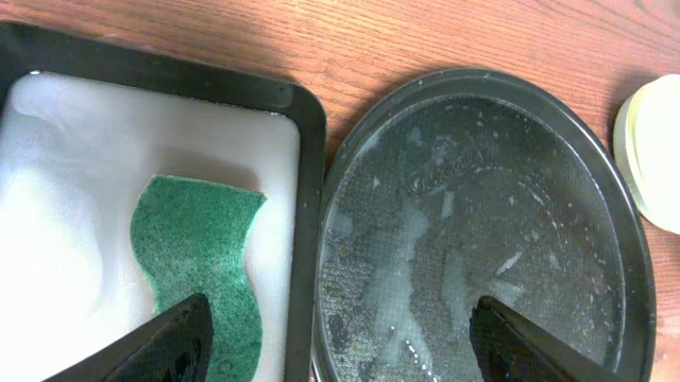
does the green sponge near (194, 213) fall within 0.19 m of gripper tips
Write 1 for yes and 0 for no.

1

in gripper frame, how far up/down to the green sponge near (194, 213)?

0.021 m down

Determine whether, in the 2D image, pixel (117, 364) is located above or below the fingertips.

below

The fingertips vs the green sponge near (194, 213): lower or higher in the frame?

lower

